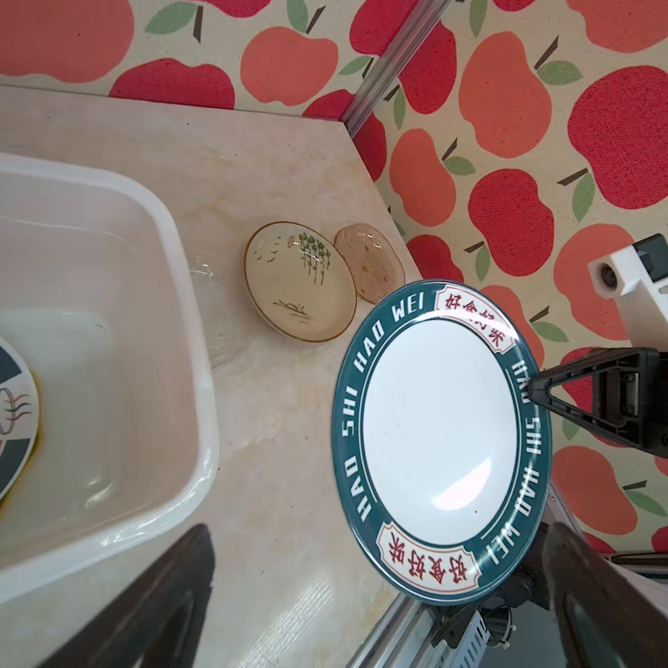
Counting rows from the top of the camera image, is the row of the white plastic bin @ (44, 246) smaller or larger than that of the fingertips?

smaller

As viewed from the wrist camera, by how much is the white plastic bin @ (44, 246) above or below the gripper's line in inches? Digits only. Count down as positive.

-0.4

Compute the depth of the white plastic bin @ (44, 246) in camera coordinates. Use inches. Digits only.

11.4

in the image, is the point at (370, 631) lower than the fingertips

yes

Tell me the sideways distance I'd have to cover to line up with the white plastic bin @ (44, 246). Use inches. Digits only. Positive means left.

+10.1

